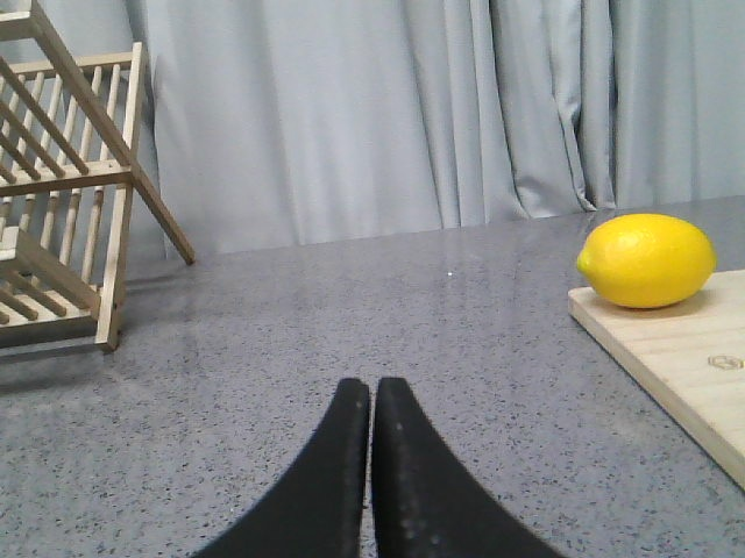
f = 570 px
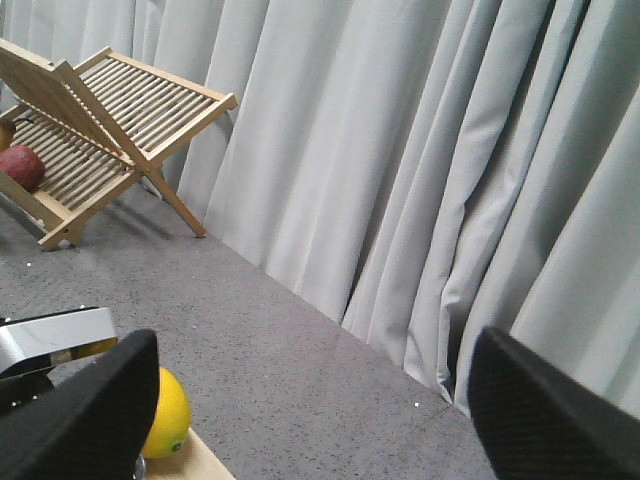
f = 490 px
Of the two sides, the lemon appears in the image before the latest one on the right.
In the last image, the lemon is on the left.
